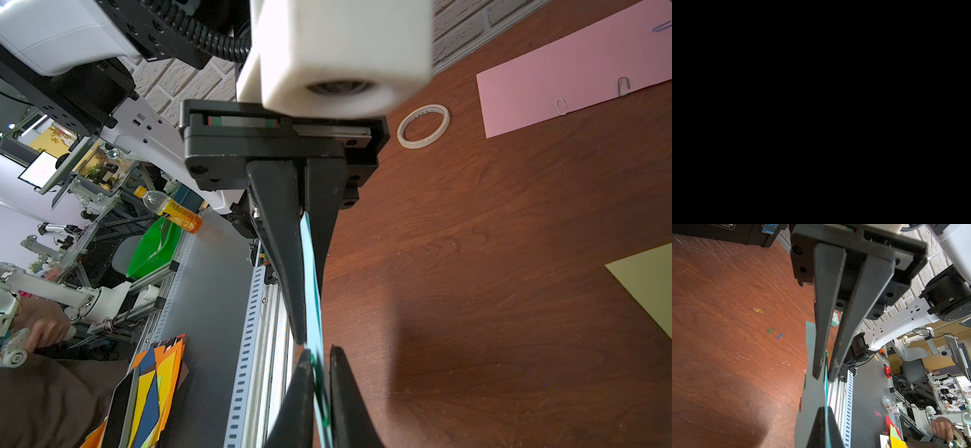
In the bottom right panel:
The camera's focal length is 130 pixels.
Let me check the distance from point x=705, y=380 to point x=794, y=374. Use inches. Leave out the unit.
7.1

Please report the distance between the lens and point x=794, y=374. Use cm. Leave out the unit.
34.8

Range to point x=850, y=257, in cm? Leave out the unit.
9.0

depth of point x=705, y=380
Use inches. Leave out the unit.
8.8

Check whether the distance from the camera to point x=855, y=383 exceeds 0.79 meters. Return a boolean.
False

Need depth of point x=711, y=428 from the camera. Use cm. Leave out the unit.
20.5

